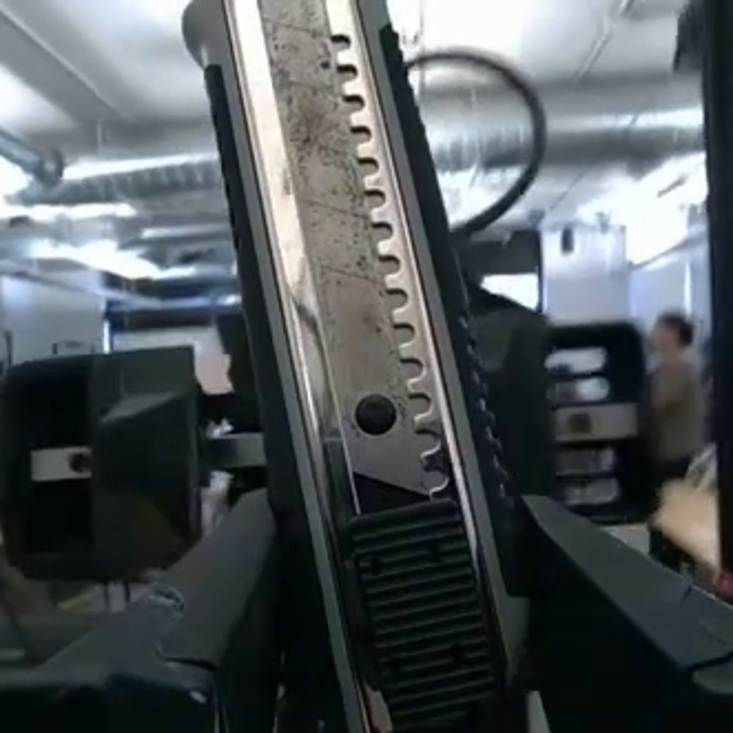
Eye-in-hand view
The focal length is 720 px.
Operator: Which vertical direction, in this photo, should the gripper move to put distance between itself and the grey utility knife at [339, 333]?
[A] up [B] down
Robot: B
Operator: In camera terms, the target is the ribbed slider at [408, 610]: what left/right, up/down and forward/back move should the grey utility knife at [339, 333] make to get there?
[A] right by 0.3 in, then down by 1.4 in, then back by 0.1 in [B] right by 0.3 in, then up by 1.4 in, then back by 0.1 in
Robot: A
